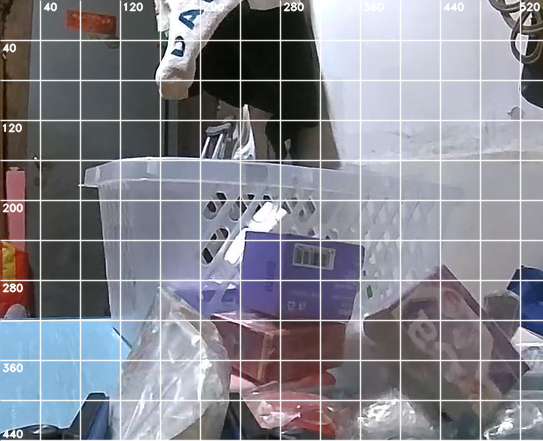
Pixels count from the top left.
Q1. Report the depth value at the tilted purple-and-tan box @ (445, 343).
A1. ~22.4 centimeters

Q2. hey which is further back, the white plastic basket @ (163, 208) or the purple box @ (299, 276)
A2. The white plastic basket

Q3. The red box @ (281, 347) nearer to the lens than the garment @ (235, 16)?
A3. Yep

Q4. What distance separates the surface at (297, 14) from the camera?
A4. ~157.3 centimeters

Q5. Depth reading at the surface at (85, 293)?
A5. ~266.5 centimeters

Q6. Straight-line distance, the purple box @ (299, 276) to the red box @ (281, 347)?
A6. ~3.4 centimeters

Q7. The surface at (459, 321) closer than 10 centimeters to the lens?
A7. Nope

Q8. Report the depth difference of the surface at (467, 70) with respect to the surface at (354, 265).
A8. ~80.2 centimeters

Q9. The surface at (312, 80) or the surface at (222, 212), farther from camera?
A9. The surface at (312, 80)

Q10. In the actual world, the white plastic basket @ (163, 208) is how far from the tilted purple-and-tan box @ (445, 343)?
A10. ~17.5 centimeters

